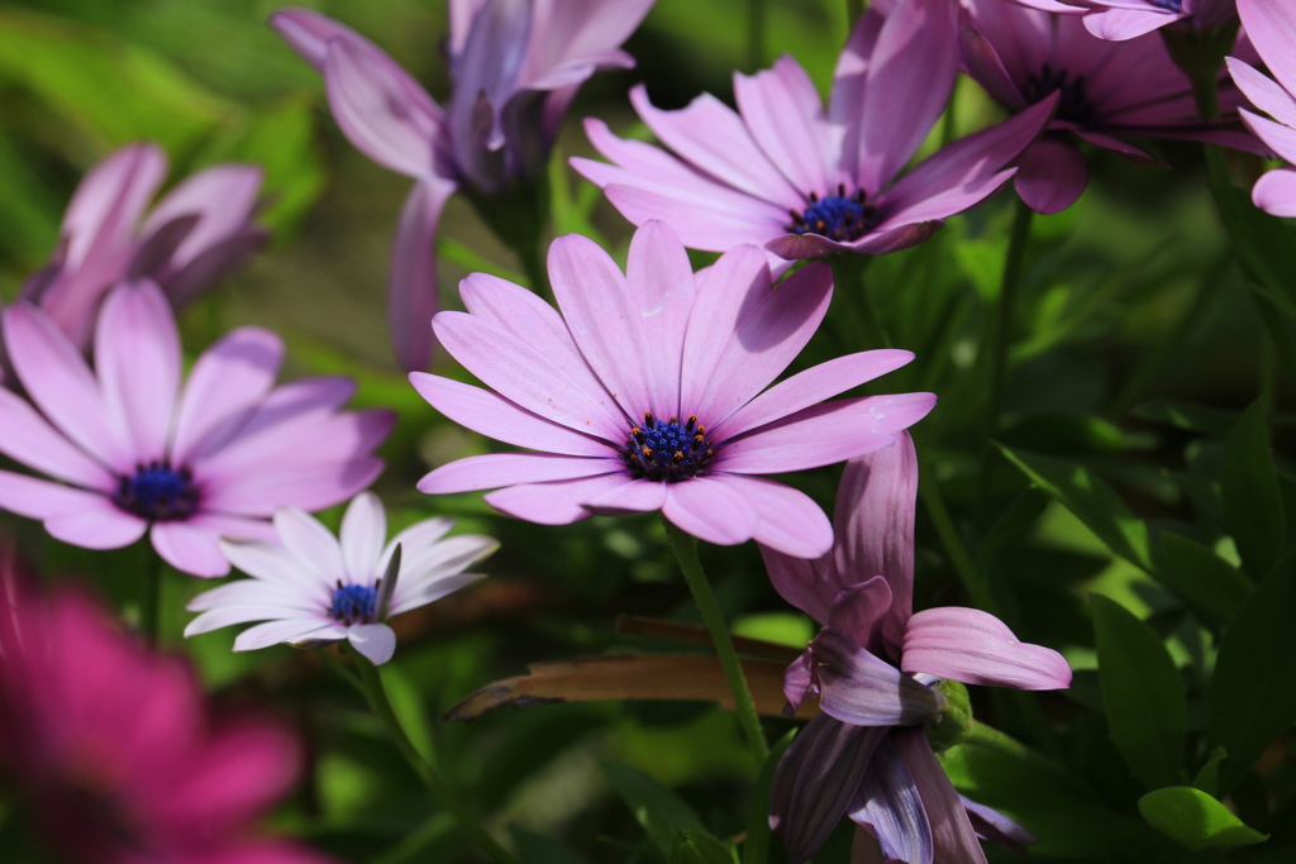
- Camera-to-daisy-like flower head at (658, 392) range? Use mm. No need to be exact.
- 217 mm
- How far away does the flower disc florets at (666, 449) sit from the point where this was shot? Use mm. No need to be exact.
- 209 mm
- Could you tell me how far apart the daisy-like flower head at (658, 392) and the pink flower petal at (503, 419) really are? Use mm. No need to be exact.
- 23 mm
